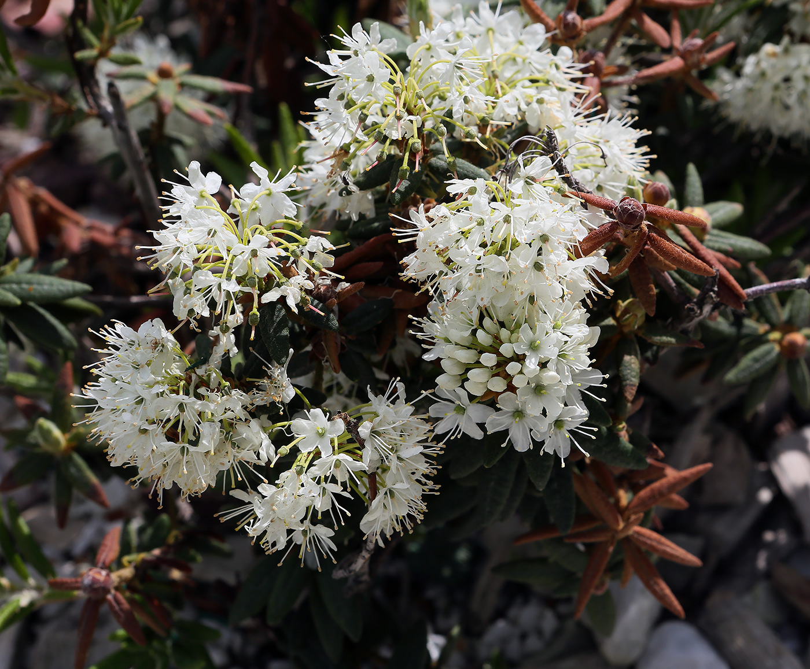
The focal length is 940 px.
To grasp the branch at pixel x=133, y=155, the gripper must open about 0.005 m.
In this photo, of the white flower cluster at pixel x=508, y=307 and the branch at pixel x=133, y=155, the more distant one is the branch.
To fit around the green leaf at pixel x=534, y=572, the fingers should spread 0.007 m.
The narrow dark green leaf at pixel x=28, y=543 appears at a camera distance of 0.237 m.
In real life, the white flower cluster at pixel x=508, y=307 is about 0.050 m long.
